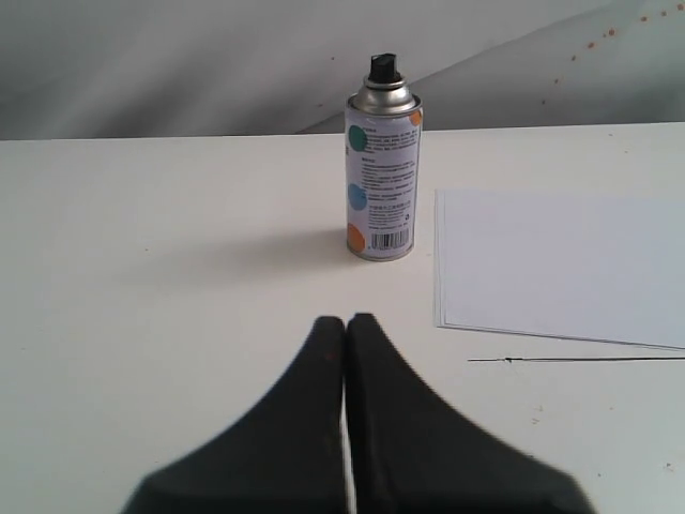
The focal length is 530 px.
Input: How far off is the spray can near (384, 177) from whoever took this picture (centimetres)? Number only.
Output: 40.8
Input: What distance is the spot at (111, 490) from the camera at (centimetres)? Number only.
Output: 28.8
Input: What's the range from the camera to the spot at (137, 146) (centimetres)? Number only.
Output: 67.3
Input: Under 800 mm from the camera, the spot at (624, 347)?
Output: Yes
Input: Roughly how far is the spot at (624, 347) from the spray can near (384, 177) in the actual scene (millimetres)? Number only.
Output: 206
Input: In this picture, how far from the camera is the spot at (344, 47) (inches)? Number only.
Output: 28.6
